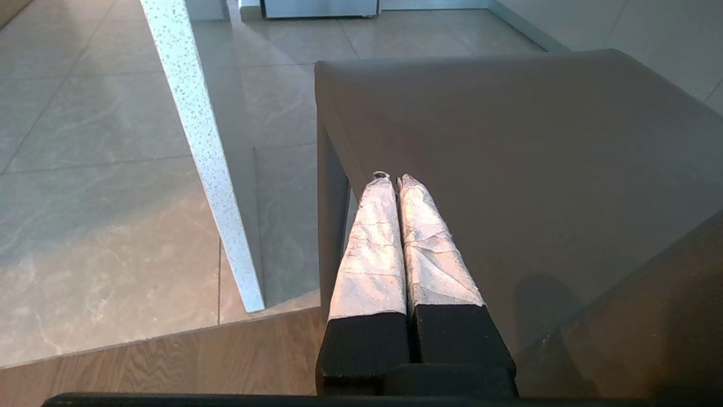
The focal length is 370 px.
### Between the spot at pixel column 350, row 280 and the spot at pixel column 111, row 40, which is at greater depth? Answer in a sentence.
It's the spot at pixel column 111, row 40.

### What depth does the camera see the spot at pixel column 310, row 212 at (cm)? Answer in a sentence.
The depth is 104.6 centimetres.

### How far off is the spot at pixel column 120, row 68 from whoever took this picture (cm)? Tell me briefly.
154.3 centimetres, roughly.

